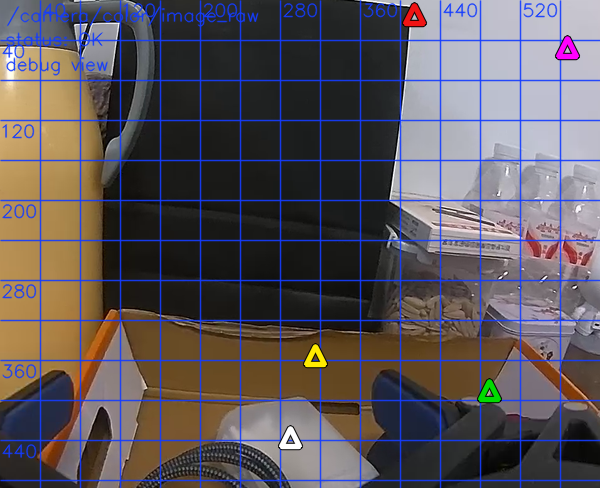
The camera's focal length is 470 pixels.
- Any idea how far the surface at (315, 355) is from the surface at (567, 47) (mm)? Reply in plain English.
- 504mm
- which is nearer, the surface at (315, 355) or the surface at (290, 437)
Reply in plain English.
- The surface at (290, 437), it seems.
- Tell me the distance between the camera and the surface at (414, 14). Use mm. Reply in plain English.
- 476mm, roughly.
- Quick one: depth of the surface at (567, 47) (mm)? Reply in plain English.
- Close to 498mm.
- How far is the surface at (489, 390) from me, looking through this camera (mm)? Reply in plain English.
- I'd say 379mm.
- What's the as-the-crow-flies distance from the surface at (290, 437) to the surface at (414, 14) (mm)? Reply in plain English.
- Looks like 455mm.
